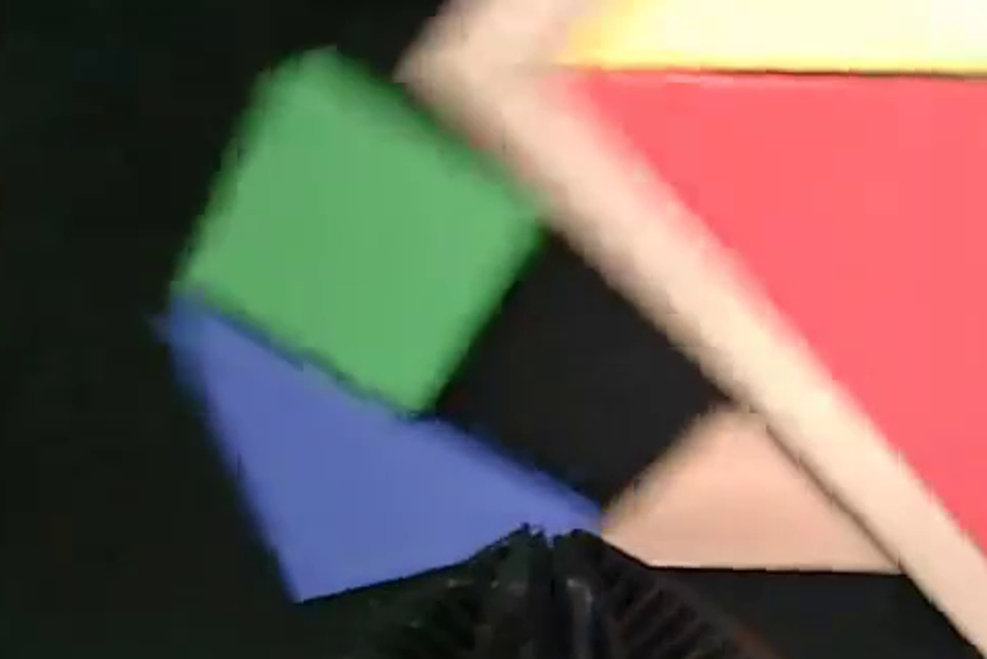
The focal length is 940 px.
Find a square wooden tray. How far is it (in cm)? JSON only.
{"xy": [655, 250], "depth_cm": 12.6}
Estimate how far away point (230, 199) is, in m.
0.12
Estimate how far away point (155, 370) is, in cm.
13.7
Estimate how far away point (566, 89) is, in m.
0.12
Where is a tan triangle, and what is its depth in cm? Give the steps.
Pixel: (738, 511)
Endpoints: (749, 566), (755, 415)
Apparent size = √((755 - 749)² + (566 - 415)²) = 151 px
Physical size ≈ 2.4 cm
Distance = focal length · physical size / apparent size = 940 · 2.4 / 151 = 14.9 cm
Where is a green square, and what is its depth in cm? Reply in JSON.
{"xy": [356, 230], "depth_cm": 12.3}
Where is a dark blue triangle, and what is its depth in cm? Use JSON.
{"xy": [364, 476], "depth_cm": 13.6}
